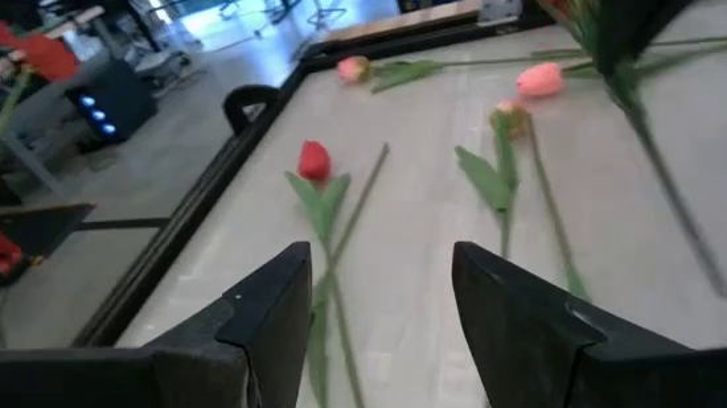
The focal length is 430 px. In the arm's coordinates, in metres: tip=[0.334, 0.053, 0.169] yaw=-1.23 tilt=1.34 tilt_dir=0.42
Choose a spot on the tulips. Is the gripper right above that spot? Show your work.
Tulips: at (315, 161)
Spot straight below the gripper: below the picture
Error right in the picture ≈ -0.082 m
Error up in the picture ≈ 0.298 m
Picture right, in the arm's axes = (cos(yaw), sin(yaw)) = (cos(-1.23), sin(-1.23)) = (0.334, -0.942)
Picture up, in the arm's axes = (-sin(yaw), cos(yaw)) = (0.942, 0.334)
Move = error right × picture right + error up × picture up = -0.082 × (0.334, -0.942) + 0.298 × (0.942, 0.334) = (0.253, 0.177) m
New position = tip + move = (0.334, 0.053) + (0.253, 0.177) = (0.587, 0.230) m
Length of the move = √(0.253² + 0.177²) = 0.309 m
Lined up (within 0.02 m)? 0.309 ≥ 0.02, so no
